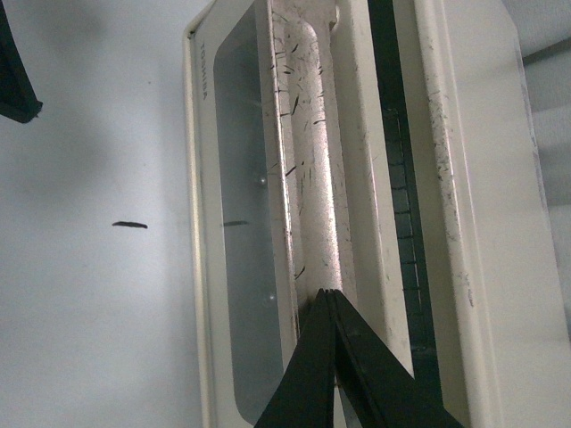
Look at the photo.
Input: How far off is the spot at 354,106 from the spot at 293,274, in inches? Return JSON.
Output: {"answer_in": 2}
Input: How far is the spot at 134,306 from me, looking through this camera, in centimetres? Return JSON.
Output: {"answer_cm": 24}
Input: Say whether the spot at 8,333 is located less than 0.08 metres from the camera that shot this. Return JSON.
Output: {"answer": false}
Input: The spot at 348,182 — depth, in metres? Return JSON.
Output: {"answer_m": 0.12}
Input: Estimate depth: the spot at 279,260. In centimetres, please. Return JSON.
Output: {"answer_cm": 10}
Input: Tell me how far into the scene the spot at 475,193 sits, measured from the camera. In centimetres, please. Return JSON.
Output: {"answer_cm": 13}
